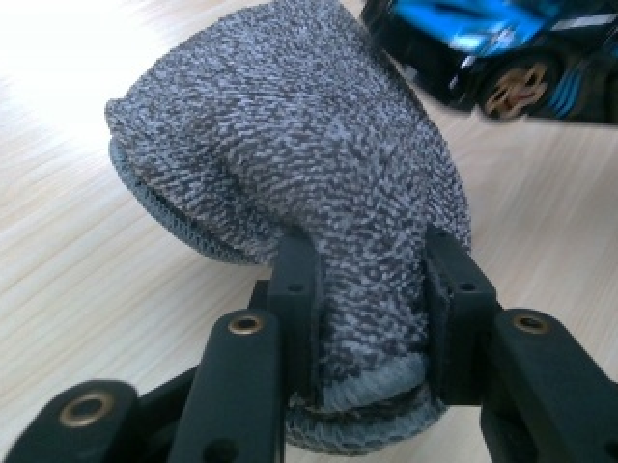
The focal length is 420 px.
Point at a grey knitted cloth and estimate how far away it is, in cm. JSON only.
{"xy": [277, 137], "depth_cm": 9.0}
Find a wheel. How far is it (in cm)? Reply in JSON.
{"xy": [518, 87], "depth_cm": 11.2}
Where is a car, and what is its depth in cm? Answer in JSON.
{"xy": [607, 62], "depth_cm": 11.4}
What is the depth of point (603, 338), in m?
0.20
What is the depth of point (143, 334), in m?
0.18
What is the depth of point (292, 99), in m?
0.09
